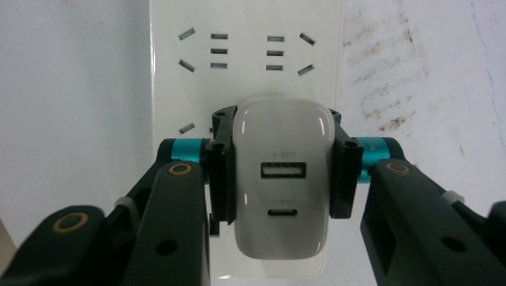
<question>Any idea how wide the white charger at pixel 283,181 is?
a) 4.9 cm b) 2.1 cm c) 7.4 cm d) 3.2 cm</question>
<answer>d)</answer>
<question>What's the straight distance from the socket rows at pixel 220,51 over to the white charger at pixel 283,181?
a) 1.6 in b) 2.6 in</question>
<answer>b)</answer>
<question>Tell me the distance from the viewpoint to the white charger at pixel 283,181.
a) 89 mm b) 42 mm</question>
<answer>a)</answer>
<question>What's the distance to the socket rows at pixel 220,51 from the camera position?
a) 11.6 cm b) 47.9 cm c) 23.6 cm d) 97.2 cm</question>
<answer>a)</answer>
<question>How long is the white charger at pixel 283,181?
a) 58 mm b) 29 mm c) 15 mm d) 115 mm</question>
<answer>a)</answer>
